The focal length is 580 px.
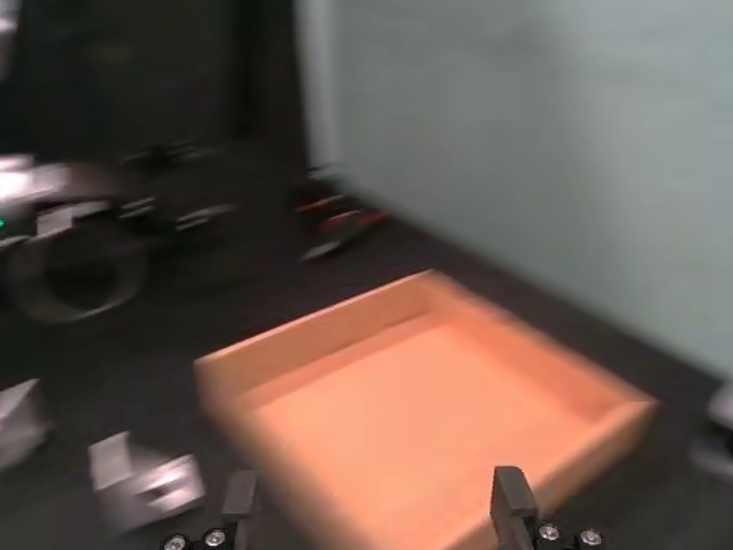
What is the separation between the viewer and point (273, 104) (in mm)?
1081

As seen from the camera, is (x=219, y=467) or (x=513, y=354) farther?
(x=513, y=354)

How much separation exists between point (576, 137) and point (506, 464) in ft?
1.741

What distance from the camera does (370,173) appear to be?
1151 millimetres

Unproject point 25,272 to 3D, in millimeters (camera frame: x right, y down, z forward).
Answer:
(-333, -3, 543)

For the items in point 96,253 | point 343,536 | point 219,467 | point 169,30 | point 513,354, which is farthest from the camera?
point 169,30

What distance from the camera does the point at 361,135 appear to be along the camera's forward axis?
44.61 inches

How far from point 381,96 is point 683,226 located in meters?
0.559

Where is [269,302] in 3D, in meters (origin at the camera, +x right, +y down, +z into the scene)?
(-0.090, 0.026, 0.524)

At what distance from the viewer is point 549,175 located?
0.826m

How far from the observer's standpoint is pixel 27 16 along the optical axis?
0.791 metres

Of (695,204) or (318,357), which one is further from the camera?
(695,204)

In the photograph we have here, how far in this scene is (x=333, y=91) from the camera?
1.157 m

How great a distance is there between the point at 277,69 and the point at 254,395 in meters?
0.801

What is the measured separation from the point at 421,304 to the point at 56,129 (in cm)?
67.9

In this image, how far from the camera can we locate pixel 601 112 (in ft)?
2.427

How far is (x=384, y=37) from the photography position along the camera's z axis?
0.996m

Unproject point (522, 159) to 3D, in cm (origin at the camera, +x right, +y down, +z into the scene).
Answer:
(22.5, -16.8, 85.3)

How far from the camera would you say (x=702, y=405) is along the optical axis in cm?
44.3

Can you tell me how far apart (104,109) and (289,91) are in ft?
1.137

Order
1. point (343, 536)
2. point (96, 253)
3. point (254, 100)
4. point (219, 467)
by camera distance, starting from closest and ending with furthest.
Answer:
point (343, 536), point (219, 467), point (96, 253), point (254, 100)

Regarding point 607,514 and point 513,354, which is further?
point 513,354

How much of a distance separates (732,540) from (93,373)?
437 millimetres
